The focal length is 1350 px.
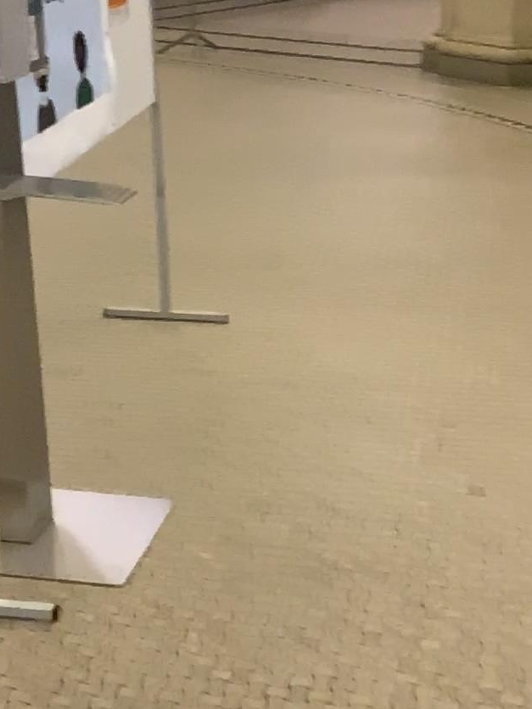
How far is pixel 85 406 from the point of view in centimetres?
381

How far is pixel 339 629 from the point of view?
2744mm

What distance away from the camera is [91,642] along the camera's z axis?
2717 mm

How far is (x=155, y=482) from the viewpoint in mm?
3371

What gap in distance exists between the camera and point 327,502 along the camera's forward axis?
3252 millimetres

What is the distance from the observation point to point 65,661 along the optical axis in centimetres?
265

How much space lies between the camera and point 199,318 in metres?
4.43
